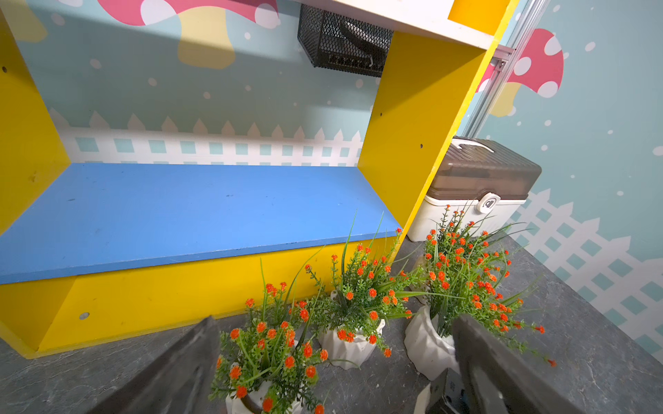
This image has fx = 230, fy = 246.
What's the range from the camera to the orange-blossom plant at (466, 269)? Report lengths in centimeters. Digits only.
30
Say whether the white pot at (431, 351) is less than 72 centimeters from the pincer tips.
Yes.
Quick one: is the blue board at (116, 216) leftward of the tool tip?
Yes.
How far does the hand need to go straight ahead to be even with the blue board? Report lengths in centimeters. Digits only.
19
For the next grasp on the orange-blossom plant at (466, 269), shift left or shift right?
right
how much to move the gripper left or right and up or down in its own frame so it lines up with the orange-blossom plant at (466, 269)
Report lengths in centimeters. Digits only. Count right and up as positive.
[17, -12]
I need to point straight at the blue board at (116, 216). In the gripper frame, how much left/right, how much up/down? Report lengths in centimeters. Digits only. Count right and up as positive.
[-27, -6]
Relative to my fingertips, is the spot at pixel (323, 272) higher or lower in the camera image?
Higher.
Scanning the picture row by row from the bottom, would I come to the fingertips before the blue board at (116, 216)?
Yes.
